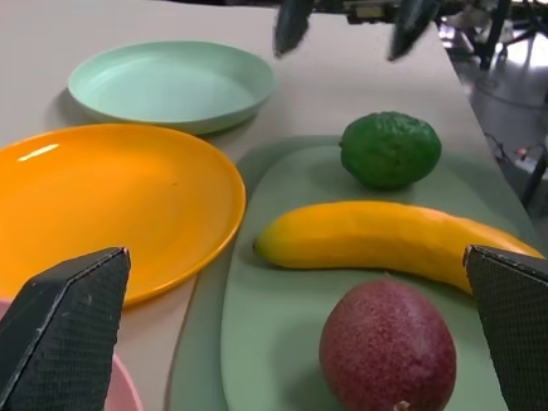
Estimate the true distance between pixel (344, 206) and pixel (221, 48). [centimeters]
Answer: Approximately 32.0 centimeters.
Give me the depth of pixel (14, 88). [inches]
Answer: Approximately 19.1 inches.
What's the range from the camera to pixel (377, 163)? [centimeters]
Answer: Approximately 34.0 centimeters.
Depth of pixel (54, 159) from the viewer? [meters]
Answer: Approximately 0.370 meters.
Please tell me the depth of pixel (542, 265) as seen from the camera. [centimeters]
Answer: Approximately 8.0 centimeters.
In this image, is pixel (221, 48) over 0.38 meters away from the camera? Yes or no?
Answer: Yes.
